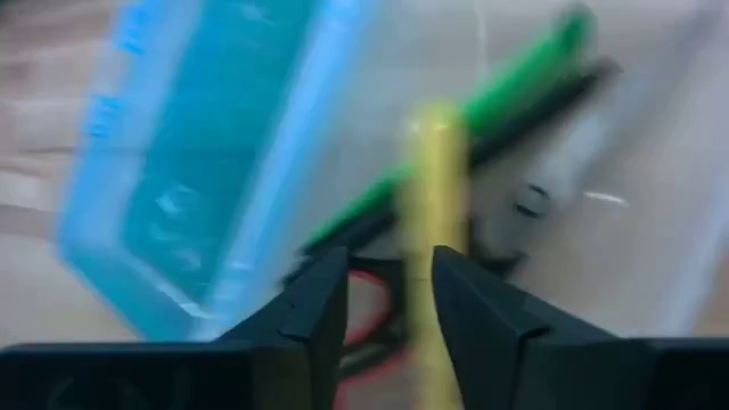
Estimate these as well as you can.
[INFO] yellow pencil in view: True
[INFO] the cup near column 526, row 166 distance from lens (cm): Not in the image
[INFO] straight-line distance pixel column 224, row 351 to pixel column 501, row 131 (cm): 12.5
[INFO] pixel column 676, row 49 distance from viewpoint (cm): 12.5
